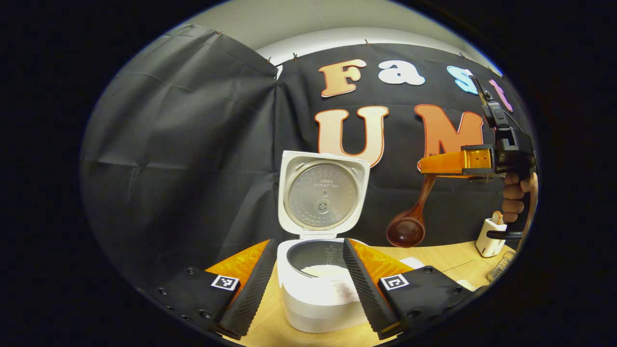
Looking at this photo, what's the depth of the surface at (344,113)?
~62.8cm

Which is the more faraway one, the surface at (359,231) or the surface at (197,195)?
the surface at (359,231)

Work out how far the surface at (345,86) is from the camera's viewpoint.
~63.9cm

